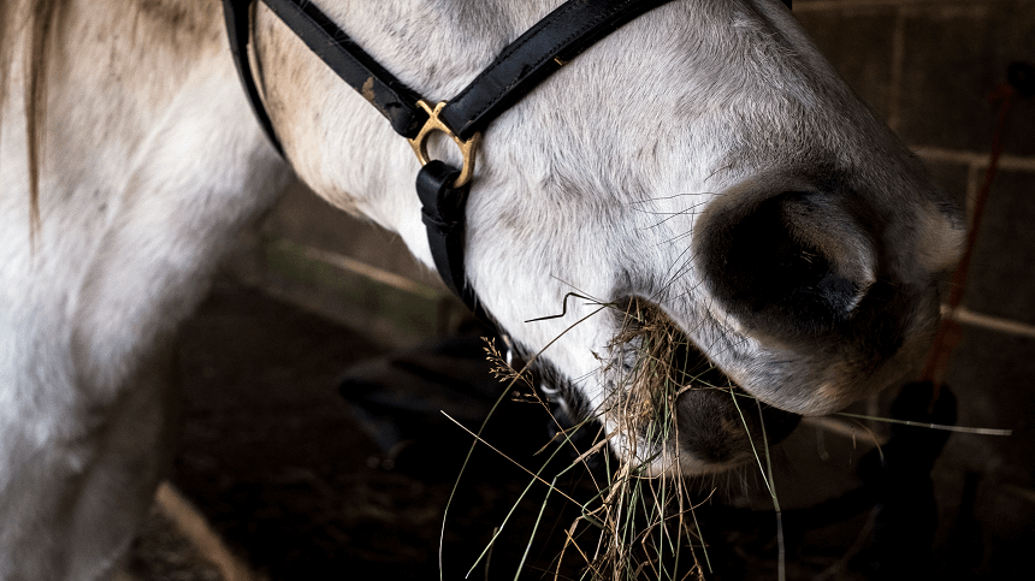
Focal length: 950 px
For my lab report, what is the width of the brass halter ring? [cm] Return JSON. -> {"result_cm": 4.7}
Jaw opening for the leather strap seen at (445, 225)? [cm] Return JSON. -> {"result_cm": 2.0}
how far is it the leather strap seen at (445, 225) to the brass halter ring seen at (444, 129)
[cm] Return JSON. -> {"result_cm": 5.1}
